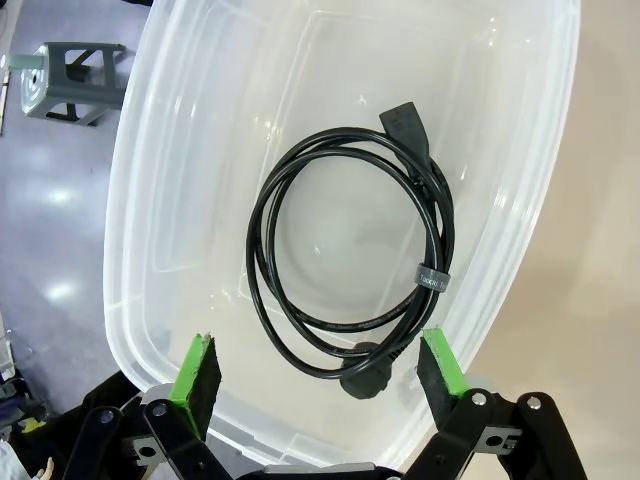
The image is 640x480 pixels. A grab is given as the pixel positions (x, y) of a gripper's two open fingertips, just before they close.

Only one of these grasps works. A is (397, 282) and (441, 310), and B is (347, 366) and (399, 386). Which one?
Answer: A

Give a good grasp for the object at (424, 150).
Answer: [[399, 258], [456, 284]]

